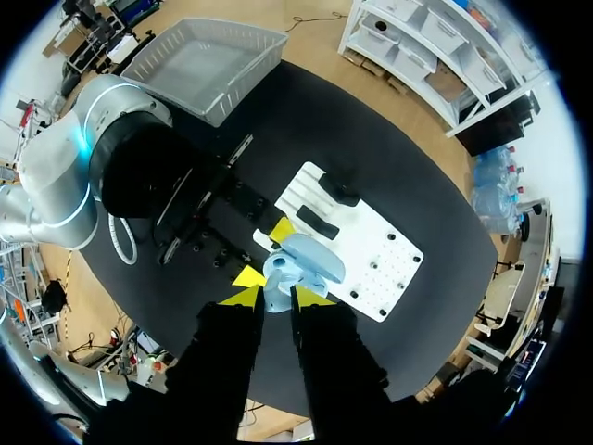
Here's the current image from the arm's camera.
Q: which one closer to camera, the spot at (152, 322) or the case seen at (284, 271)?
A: That would be the case seen at (284, 271).
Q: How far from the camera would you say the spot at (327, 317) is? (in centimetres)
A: Its depth is about 8.2cm.
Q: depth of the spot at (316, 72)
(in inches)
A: Maybe 44.5in.
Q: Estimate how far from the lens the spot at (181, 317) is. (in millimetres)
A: It's about 301mm away.
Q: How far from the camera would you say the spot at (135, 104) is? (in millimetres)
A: Roughly 122mm from the viewpoint.
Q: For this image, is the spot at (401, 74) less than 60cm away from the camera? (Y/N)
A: N.
